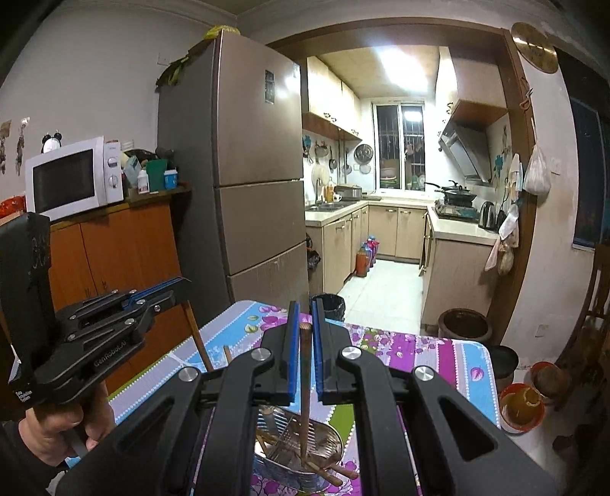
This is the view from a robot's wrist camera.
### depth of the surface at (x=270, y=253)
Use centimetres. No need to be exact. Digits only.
109

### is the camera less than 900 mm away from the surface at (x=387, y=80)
No

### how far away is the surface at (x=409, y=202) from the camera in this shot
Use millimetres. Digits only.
2757

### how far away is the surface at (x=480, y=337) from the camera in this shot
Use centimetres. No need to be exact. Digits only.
103

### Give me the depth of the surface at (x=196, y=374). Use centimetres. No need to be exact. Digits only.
6

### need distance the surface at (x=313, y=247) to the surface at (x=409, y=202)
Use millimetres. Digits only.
1689

